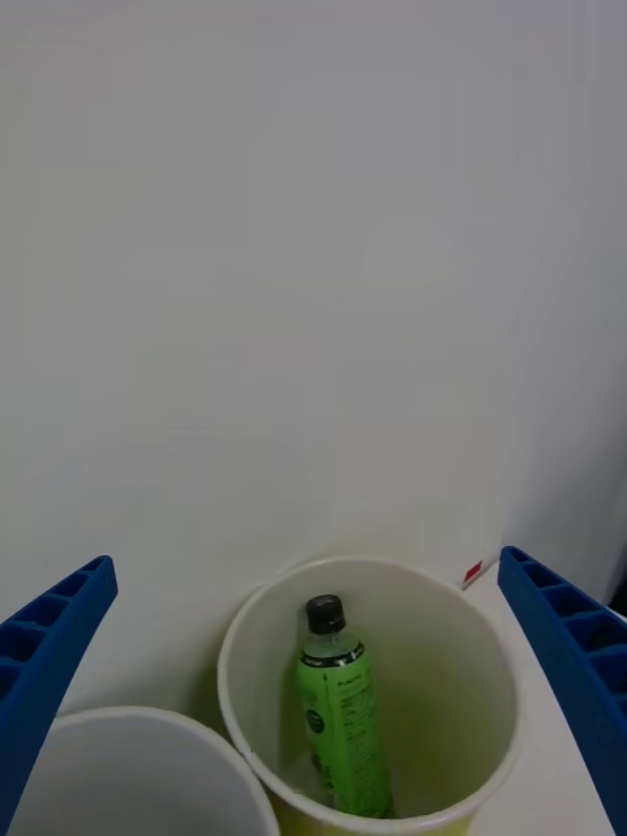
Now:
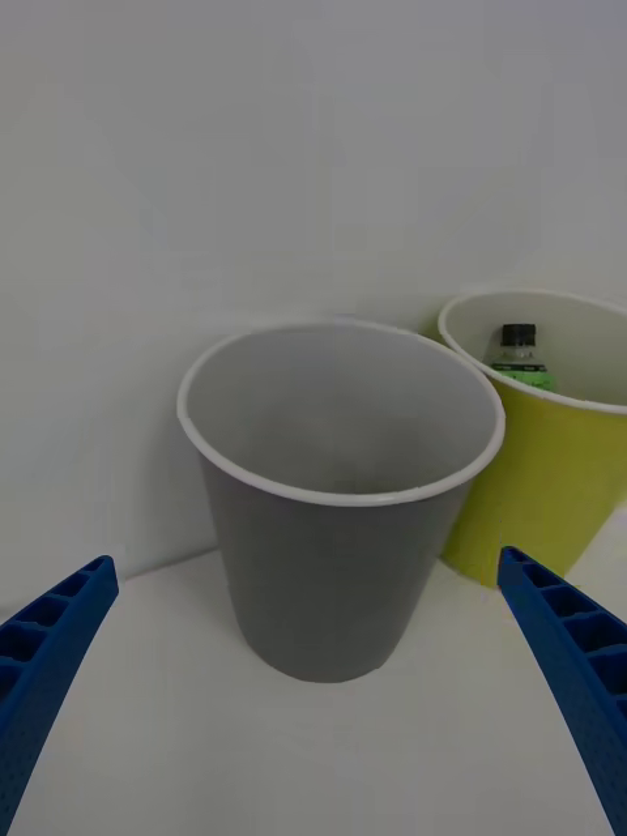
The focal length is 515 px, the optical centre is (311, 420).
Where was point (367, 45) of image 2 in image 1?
[43, 441]
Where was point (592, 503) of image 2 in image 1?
out of view
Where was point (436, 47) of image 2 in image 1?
[144, 408]
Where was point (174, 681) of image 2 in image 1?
out of view
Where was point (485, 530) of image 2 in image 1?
out of view
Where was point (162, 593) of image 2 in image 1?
out of view
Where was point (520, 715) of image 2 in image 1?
out of view
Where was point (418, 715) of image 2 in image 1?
out of view
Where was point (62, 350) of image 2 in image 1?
out of view
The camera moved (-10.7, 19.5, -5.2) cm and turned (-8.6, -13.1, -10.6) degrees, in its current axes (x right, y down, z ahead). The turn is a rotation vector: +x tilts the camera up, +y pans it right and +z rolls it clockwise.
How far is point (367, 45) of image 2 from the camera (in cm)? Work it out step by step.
Same point in image 1: (43, 441)
Lens distortion: small
Corrected for the turn = (43, 441) rotated by (8.6, 13.1, 10.6) degrees = (184, 329)
Disparity in y = 329 − 45 = 284 px
Pixels from centre = 329 − 420 = -91 px
Depth = (focal length × move down − pixels from centre × move ahead) / disparity = (515 × 19.5 − (-91) × (-5.2)) / 284 = (10042.5 − 473.2) / 284 = 9569.3 / 284 = 33.7 cm
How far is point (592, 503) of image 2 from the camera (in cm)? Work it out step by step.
Same point in image 1: out of view, so can't triangulate
Estimated depth ≈ 40.1 cm
